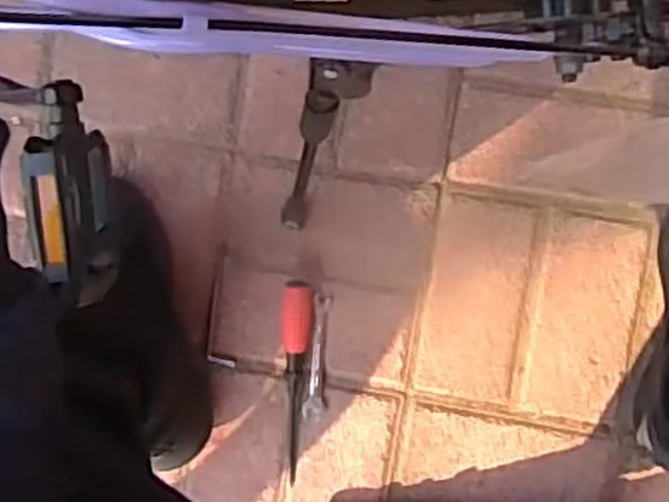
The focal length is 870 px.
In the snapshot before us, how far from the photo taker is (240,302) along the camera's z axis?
33.47 inches

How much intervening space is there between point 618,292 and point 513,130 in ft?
0.58

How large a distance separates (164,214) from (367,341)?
9.27 inches

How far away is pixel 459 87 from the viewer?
82.5 centimetres

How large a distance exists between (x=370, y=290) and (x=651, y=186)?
0.44 metres

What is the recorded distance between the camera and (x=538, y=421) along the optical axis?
83.2cm

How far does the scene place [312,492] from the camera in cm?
84.9

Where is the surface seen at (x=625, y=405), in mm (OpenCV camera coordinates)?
(266, 141, 820)

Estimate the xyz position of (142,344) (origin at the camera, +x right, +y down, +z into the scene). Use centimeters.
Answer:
(-15.8, 7.8, 71.2)

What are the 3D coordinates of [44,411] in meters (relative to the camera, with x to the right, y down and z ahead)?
(-0.106, 0.059, 0.315)

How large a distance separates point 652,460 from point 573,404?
81 millimetres

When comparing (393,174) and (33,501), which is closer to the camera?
(33,501)

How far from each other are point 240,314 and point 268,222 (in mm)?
94

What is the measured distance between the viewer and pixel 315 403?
2.771 feet

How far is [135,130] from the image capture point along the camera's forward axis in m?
0.85

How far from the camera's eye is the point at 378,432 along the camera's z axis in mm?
842

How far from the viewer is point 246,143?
83.8cm

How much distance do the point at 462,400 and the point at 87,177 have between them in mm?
484

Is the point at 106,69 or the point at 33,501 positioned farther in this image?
the point at 106,69

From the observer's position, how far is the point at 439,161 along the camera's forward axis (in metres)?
0.83

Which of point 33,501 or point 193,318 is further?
point 193,318
